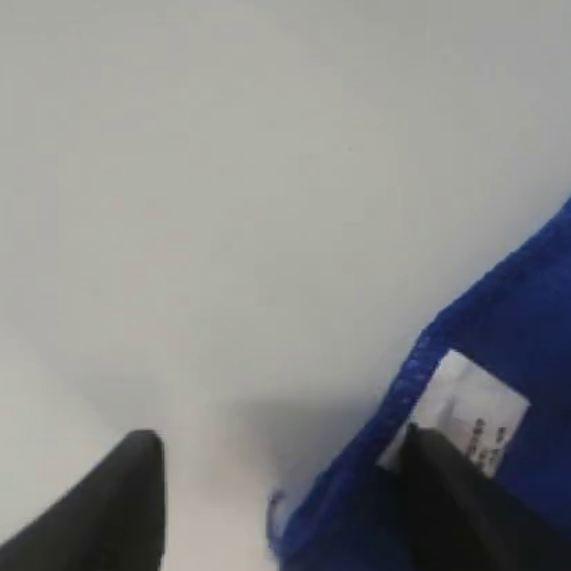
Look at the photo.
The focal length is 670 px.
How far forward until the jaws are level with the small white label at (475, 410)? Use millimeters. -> 13 mm
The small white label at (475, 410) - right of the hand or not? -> Yes
